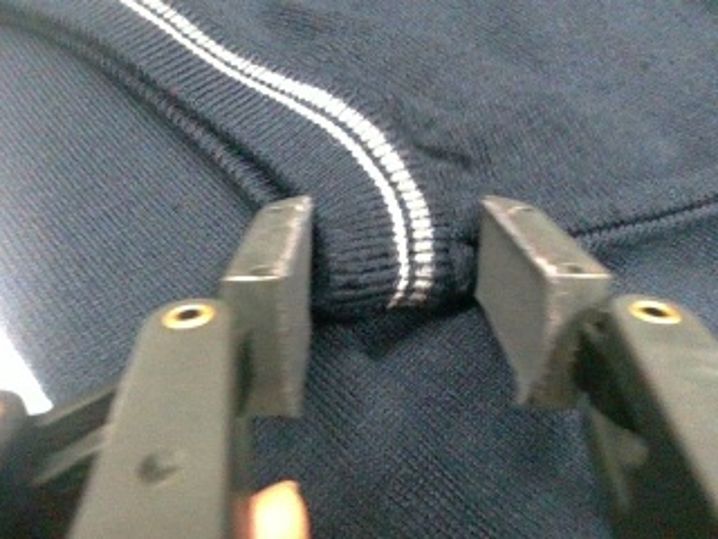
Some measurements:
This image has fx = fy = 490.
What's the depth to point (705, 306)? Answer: Close to 5.8 in.
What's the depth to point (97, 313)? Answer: Close to 4.0 in.
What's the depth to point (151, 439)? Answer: Close to 2.2 in.
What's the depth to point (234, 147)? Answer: Close to 4.6 in.
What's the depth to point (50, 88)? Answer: Close to 4.9 in.
